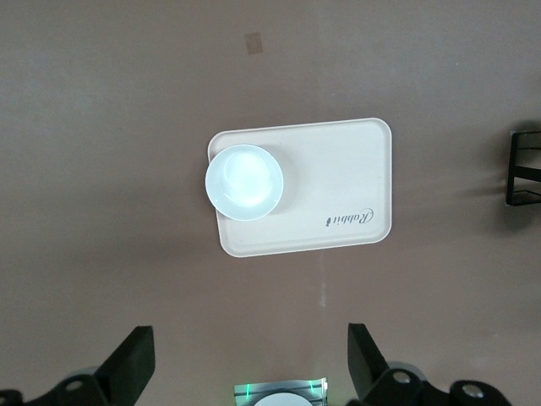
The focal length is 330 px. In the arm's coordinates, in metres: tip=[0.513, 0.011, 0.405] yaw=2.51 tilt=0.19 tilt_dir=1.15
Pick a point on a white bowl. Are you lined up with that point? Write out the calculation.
White bowl: pixel (245, 178)
Where the gripper would land: (257, 180)
Offset right in the image ≈ -0.019 m
Offset up in the image ≈ 0.004 m
Image right, in the arm's axes = (cos(yaw), sin(yaw)) = (cos(2.51), sin(2.51)) = (-0.807, 0.590)
Image up, in the arm's axes = (-sin(yaw), cos(yaw)) = (-0.590, -0.807)
Move = offset right × image right + offset up × image up = -0.019 × (-0.807, 0.590) + 0.004 × (-0.590, -0.807) = (0.013, -0.014) m
Target = tip + move = (0.513, 0.011) + (0.013, -0.014) = (0.526, -0.003) m
Length of the move = √(0.013² + (-0.014)²) = 0.019 m
Lined up (within 0.02 m)? 0.019 < 0.02, so yes
